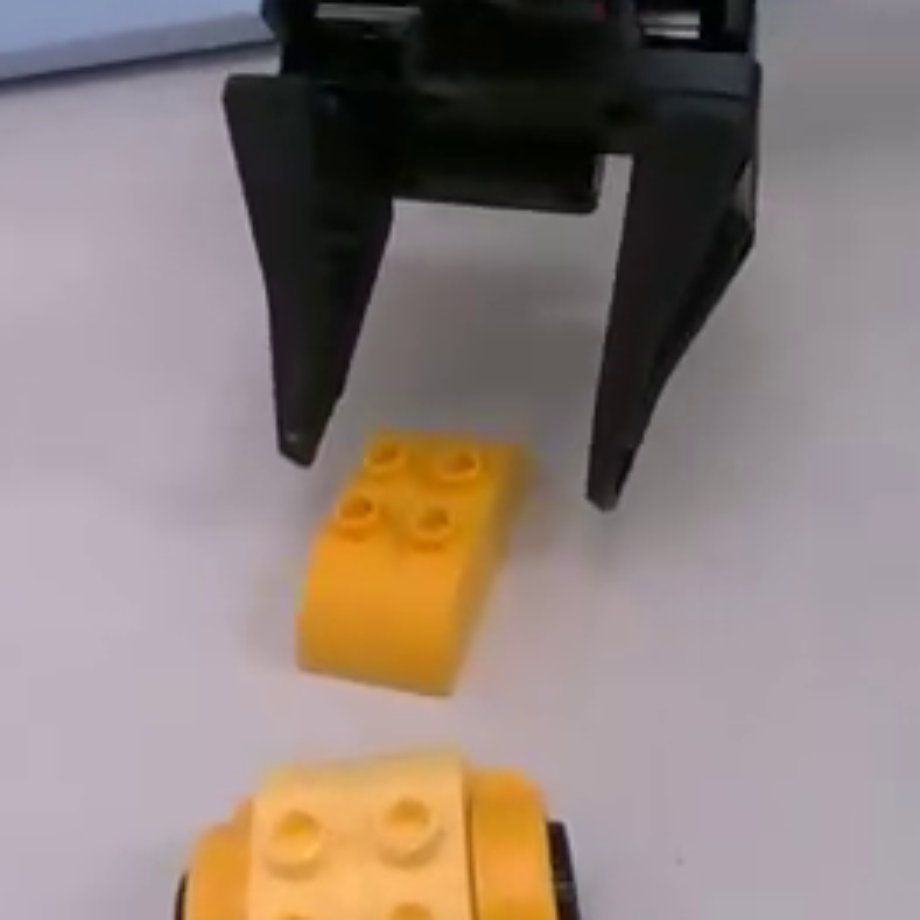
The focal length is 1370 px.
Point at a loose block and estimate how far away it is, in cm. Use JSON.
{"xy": [411, 564], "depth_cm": 26.3}
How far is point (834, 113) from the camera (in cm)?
40.9
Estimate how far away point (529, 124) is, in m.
0.291
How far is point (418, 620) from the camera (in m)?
0.258
